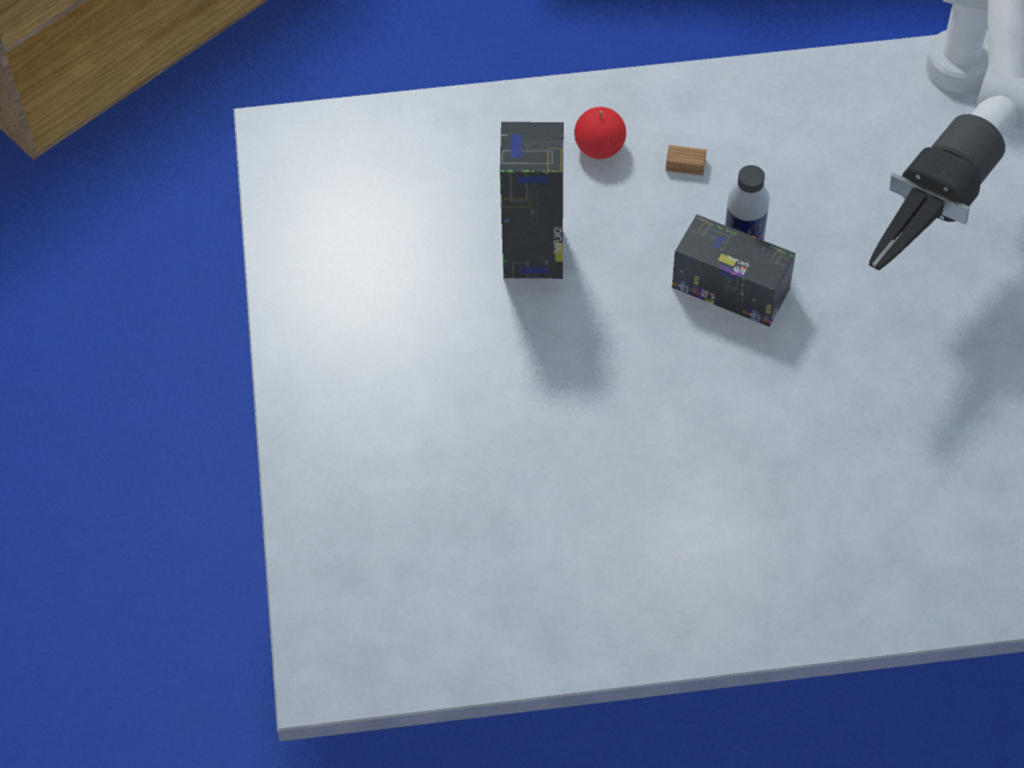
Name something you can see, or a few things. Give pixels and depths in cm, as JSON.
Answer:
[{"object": "box", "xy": [532, 199], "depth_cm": 237.9}]

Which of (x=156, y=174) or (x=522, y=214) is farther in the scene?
(x=156, y=174)

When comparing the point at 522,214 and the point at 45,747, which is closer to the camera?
the point at 522,214

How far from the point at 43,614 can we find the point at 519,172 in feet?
3.691

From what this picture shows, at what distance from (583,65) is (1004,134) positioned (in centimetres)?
127.7

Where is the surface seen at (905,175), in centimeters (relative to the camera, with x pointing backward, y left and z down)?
(-236.3, -42.9, -22.7)

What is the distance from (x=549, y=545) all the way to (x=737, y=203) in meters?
0.449

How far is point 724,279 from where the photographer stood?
7.980ft

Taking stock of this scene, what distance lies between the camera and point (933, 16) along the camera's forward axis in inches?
142.94

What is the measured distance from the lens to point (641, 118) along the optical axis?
2.632 meters

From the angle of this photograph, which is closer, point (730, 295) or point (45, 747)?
point (730, 295)

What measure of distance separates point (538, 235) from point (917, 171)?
16.68 inches

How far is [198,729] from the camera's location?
2957mm

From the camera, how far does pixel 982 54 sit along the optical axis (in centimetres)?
263.3

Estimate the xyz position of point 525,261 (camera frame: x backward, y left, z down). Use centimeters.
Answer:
(-247.7, -1.5, -14.0)

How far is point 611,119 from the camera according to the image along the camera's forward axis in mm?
2560

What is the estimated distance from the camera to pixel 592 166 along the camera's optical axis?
259.4 centimetres

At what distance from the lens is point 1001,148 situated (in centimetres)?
238.6
